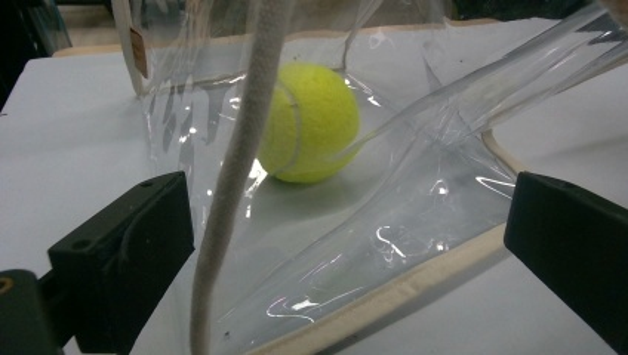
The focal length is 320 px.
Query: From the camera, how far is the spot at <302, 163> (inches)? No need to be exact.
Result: 7 in
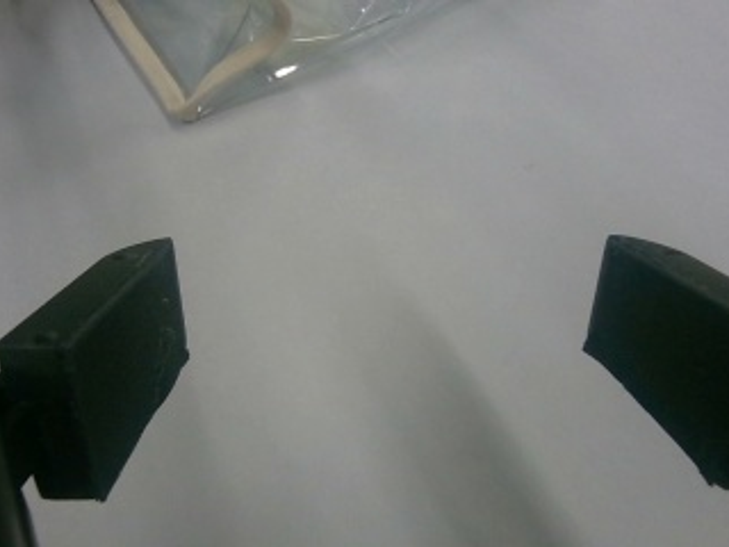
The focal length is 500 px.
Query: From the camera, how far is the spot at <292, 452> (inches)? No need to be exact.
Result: 6 in
